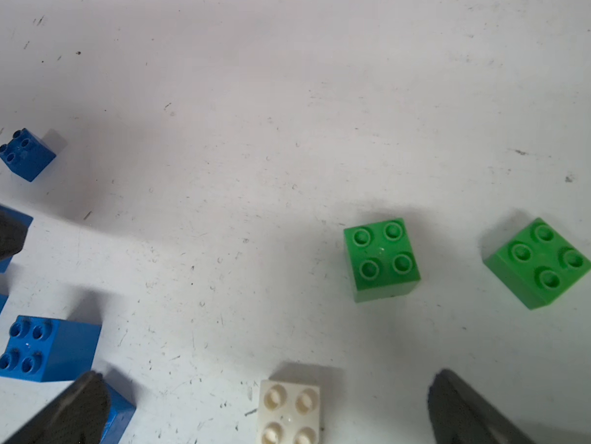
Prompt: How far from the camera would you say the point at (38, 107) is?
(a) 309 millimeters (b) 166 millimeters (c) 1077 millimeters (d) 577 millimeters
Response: a

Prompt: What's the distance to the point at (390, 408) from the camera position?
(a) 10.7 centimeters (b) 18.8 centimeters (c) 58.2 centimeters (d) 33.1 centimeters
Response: b

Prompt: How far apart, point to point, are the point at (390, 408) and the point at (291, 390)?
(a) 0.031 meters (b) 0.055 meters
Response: b

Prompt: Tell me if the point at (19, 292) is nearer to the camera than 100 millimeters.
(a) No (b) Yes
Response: a

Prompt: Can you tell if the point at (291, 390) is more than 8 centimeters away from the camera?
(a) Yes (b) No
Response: a

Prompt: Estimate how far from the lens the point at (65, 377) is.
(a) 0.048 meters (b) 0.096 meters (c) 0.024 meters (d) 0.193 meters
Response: d

